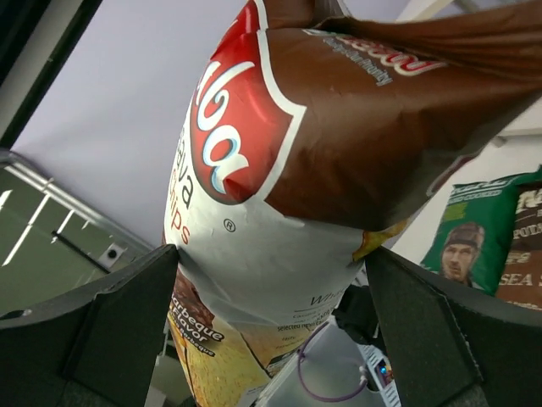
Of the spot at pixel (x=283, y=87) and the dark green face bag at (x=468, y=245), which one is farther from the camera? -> the dark green face bag at (x=468, y=245)
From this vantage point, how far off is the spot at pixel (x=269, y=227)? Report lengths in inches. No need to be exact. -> approx. 4 inches
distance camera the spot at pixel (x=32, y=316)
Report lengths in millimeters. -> approx. 71 millimeters
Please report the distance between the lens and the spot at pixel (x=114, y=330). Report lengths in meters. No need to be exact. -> approx. 0.09 meters
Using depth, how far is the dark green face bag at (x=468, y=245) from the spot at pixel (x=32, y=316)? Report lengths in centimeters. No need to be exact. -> approx. 59 centimeters
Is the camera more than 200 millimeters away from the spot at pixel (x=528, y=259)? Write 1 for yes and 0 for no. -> 1
